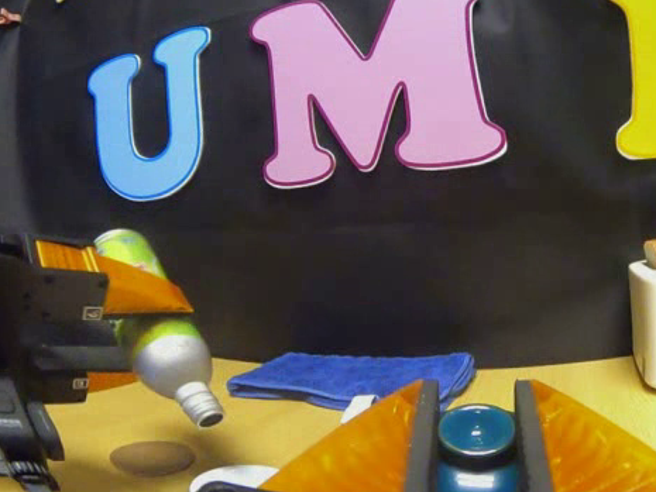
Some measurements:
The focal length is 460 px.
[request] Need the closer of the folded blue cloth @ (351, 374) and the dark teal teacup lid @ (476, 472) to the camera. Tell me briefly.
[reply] The closer one is the dark teal teacup lid.
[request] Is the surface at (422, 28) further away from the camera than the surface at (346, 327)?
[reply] No.
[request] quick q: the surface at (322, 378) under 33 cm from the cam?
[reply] No.
